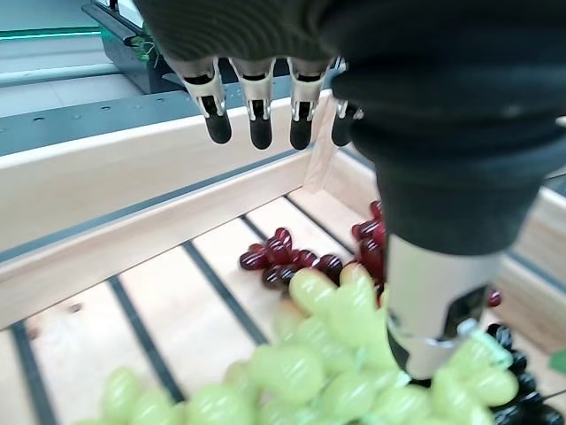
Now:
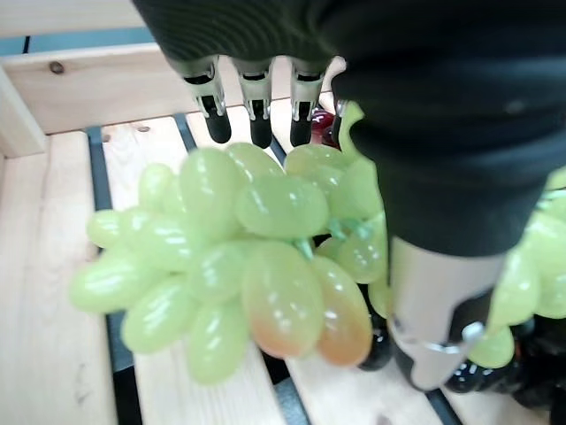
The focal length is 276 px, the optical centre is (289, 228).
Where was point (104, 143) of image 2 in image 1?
[32, 341]
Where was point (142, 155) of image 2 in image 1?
[80, 344]
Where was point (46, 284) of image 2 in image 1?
out of view
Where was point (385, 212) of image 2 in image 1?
on the gripper
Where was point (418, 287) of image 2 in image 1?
on the gripper
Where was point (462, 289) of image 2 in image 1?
on the gripper
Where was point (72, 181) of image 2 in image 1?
[7, 405]
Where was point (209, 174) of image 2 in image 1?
out of view
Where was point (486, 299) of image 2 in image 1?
on the gripper
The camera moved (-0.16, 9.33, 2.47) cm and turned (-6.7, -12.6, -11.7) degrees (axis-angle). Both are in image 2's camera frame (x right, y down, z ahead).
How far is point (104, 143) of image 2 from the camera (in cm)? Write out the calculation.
In image 1: (32, 341)
Lens distortion: small
With the camera's turn undone = (32, 341) rotated by (6.7, 12.6, 11.7) degrees = (121, 252)
Parallax in y = 252 - 143 = 109 px
Pixels from centre = 252 - 228 = 24 px
Depth = (focal length · move down - pixels from centre · move ahead) / parallax = (276 · 9.33 - 24 · 2.47) / 109 = (2575.08 - 59.28) / 109 = 2515.8 / 109 = 23.1 cm
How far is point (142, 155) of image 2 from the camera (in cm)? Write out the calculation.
In image 1: (80, 344)
Lens distortion: small
With the camera's turn undone = (80, 344) rotated by (6.7, 12.6, 11.7) degrees = (155, 264)
Parallax in y = 264 - 155 = 109 px
Pixels from centre = 264 - 228 = 36 px
Depth = (focal length · move down - pixels from centre · move ahead) / parallax = (276 · 9.33 - 36 · 2.47) / 109 = (2575.08 - 88.92) / 109 = 2486.16 / 109 = 22.8 cm
